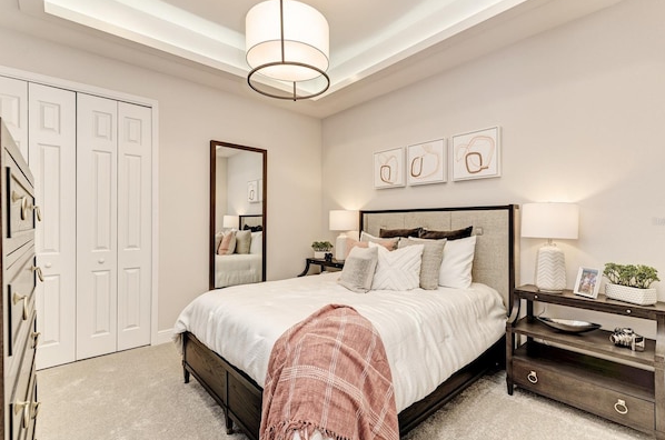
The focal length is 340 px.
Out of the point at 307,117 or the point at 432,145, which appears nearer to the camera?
the point at 432,145

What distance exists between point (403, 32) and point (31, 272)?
3275mm

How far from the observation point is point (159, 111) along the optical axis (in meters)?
3.40

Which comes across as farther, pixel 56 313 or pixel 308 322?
pixel 56 313

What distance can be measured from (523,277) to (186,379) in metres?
2.77

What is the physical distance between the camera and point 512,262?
2.79 m

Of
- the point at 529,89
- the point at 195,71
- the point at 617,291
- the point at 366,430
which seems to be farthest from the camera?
the point at 195,71

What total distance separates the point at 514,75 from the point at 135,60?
3.35 meters

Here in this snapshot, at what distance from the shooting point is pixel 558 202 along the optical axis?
97.8 inches

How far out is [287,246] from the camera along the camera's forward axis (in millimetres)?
4489

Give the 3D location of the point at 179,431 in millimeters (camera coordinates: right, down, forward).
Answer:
(-883, 1226, 1984)

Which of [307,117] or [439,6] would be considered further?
[307,117]

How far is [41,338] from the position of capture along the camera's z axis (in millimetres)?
2810

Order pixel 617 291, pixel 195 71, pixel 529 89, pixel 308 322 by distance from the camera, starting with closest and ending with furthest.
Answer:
pixel 308 322 < pixel 617 291 < pixel 529 89 < pixel 195 71

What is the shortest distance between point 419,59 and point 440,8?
41 centimetres

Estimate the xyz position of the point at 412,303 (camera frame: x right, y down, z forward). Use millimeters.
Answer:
(503, 532, 2157)

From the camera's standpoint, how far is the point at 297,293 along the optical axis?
2430 mm

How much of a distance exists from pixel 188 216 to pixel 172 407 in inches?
76.1

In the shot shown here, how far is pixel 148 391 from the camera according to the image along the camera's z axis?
2.43m

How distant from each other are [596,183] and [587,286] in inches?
29.6

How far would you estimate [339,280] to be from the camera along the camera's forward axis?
280cm

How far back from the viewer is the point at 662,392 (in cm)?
179

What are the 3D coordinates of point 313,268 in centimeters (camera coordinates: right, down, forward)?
(-27, 67, 473)
